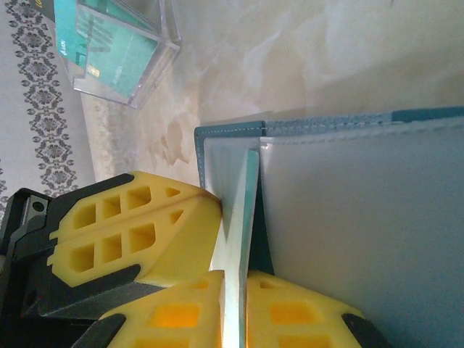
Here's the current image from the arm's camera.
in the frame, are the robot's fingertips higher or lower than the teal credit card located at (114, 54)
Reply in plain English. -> In the frame, the robot's fingertips appear lower than the teal credit card located at (114, 54).
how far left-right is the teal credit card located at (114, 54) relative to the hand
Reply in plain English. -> Seen from the wrist camera, the teal credit card located at (114, 54) is offset from the fingertips by 69 millimetres left.
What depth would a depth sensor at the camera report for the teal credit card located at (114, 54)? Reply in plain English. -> Looking through the camera, the teal credit card located at (114, 54) is about 166 millimetres away.
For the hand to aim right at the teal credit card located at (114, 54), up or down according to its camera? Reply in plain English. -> In the wrist camera image, pointing straight at the teal credit card located at (114, 54) requires the gripper to move up.
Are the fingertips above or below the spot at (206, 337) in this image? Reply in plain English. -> The fingertips appear above the spot at (206, 337) in the image.
